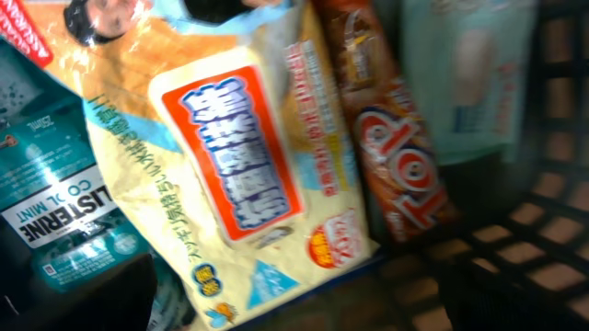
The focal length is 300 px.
[request] In the unaltered camera image, is the red snack packet at x=385, y=120 to the left or right of the gripper?
[reply] Right.
[request] Would you agree or disagree with calling it a mistake to say the red snack packet at x=385, y=120 is right of the gripper from the camera's view?
[reply] Disagree.
